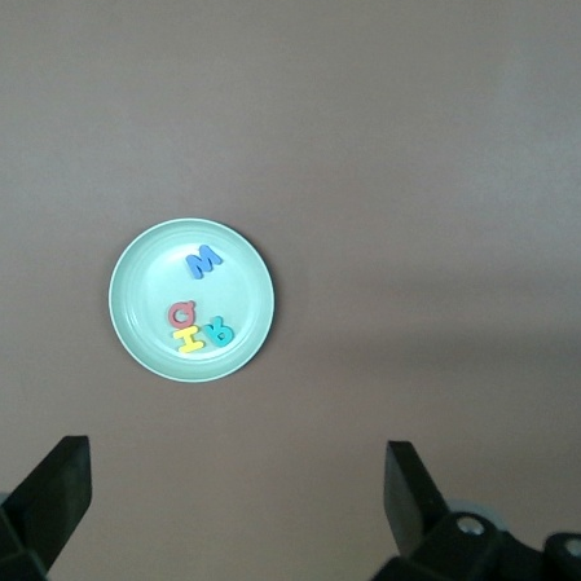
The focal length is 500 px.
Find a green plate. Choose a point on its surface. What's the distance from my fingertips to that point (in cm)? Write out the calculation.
Where the fingertips would meet: pixel (239, 465), depth: about 16.4 cm
Green plate: pixel (190, 290), depth: about 62.2 cm
Forward = object depth - fingertip depth = 62.2 - 16.4 = 45.8 cm
Right of the fingertips: about -8.8 cm
Down from the fingertips: about -4.4 cm
Total distance = sqrt(forward^2 + right^2 + down^2) = sqrt(45.8^2 + (-8.8)^2 + (-4.4)^2) = 46.8 cm
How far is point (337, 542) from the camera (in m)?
0.658
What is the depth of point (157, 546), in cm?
66.3
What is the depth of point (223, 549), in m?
0.662
